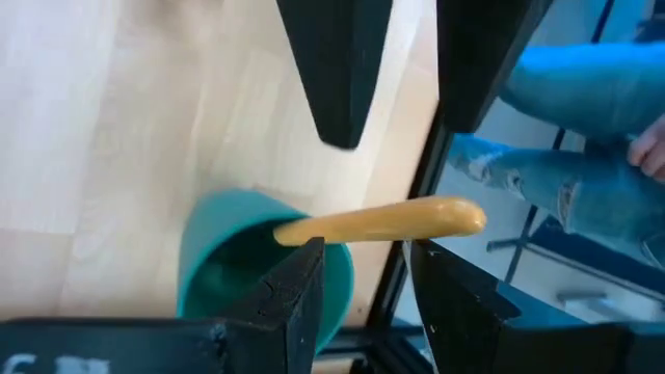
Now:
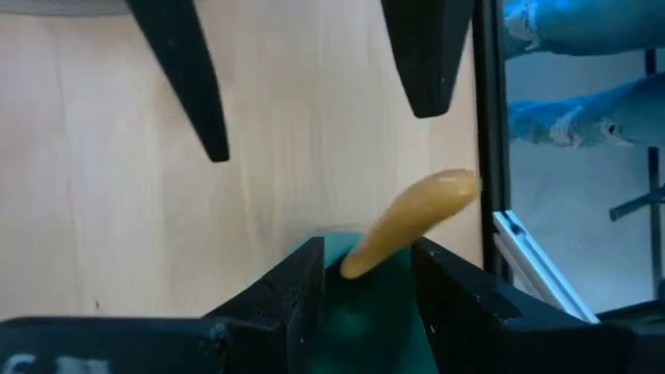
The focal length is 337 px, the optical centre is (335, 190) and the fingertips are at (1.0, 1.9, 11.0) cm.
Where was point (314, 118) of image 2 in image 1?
[288, 78]
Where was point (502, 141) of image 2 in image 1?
[438, 164]
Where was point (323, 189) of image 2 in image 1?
[274, 149]
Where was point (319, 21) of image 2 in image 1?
out of view
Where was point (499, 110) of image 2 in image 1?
[447, 136]
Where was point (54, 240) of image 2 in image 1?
out of view
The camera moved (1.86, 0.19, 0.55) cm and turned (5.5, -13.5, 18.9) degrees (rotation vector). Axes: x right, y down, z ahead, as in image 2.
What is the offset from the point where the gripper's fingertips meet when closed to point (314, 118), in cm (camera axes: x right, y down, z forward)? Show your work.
In image 1: (288, 78)
Lens distortion: small
Without the rotation = (288, 78) rotated by (-5.5, 13.5, -18.9) degrees = (339, 121)
Disparity in x = 339 - 314 = 25 px
Pixels from centre = 339 - 335 = 4 px
Depth = (focal length * move right - pixels from centre * move ahead) / disparity = (337 * 1.86 - 4 * 0.55) / 25 = (626.82 - 2.2) / 25 = 624.62 / 25 = 25.0 cm
Right of the camera = (x - centre x) * depth / focal length = (314 - 335) * 25.0 / 337 = -1.6 cm
Down from the camera = (y - centre y) * depth / focal length = (118 - 190) * 25.0 / 337 = -5.3 cm
From the fingertips = (right, down, depth) - fingertips = (-1.6, -5.3, 25.0) - (1.0, 1.9, 11.0) = (-2.6, -7.2, 14.0) cm
Would closing now pinch that exact spot? no
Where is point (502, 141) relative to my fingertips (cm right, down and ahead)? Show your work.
In image 1: (438, 164)
Lens distortion: small, but the parallax is too slight for a reliable depth
Depth: about 30.2 cm
Right of the camera = (x - centre x) * depth / focal length = (502 - 335) * 30.2 / 337 = 15.0 cm
Down from the camera = (y - centre y) * depth / focal length = (141 - 190) * 30.2 / 337 = -4.4 cm
From the fingertips = (right, down, depth) - fingertips = (15.0, -4.4, 30.2) - (1.0, 1.9, 11.0) = (14.0, -6.3, 19.2) cm
Would closing now pinch that exact spot? no
